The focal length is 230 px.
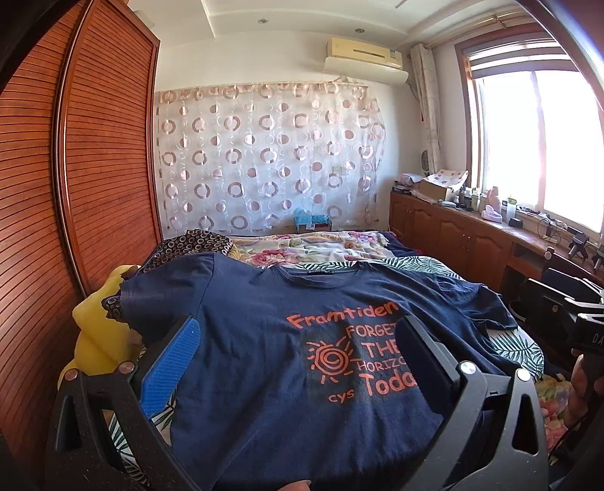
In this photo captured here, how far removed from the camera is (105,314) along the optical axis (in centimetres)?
36.3

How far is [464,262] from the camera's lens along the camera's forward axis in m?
1.30

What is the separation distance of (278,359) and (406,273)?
342 millimetres

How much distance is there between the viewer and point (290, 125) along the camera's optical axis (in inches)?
73.59

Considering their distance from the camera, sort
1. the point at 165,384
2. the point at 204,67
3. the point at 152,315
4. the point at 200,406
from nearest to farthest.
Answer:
the point at 165,384
the point at 200,406
the point at 152,315
the point at 204,67

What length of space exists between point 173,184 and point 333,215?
156.8cm

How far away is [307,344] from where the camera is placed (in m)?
0.30

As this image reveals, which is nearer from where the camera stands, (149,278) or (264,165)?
(149,278)

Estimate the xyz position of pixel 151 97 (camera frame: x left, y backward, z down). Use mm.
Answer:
(823, -907, -898)

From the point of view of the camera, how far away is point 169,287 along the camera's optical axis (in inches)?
12.59

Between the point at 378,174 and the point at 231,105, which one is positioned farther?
the point at 378,174

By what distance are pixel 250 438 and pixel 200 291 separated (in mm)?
226

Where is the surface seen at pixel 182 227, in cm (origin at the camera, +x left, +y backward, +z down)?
(110.9, -208.0, -26.9)

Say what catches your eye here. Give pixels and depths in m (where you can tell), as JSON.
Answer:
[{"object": "wooden wardrobe", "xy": [76, 189]}, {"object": "yellow pillow", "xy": [98, 332]}, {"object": "floral blanket", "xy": [321, 249], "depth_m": 1.328}, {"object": "navy T-shirt", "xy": [264, 340], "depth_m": 0.299}]

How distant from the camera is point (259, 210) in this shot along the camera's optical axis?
2.11m

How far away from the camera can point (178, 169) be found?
1.87 metres

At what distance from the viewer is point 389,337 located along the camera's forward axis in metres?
0.30

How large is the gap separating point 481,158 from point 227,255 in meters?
2.07
